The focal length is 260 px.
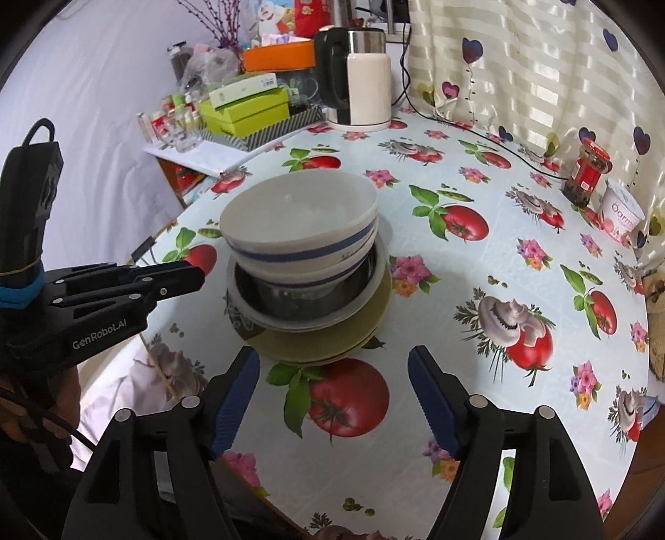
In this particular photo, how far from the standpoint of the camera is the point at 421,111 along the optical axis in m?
0.523

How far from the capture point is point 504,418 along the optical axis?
63 millimetres

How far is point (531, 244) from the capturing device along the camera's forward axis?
0.261 metres

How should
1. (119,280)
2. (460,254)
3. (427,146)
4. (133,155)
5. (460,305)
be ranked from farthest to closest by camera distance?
(133,155)
(427,146)
(460,254)
(460,305)
(119,280)

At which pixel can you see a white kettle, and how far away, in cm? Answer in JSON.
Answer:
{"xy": [357, 79], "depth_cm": 37.4}

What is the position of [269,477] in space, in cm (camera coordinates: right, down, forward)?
(-5.0, 15.5, 15.6)

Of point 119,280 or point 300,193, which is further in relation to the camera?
point 300,193

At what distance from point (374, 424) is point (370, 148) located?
1.410 feet

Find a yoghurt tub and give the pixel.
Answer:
(624,212)

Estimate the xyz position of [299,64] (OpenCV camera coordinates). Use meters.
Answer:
(-0.077, -0.525, 0.446)

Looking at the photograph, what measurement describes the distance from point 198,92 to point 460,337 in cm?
101.9

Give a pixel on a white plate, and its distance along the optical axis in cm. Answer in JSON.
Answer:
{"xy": [317, 347], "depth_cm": 18.5}

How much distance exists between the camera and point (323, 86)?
1.162 feet

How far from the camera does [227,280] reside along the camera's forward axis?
7.62 inches

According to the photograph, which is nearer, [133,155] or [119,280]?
[119,280]

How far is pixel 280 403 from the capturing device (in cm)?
19.3

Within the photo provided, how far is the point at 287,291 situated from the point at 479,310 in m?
0.183

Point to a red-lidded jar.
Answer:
[586, 175]

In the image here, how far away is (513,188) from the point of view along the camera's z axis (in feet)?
1.091

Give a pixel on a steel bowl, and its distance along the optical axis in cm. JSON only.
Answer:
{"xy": [299, 299], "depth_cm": 18.0}

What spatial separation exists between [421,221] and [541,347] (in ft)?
0.673

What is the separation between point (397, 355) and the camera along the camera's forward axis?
8.18 inches
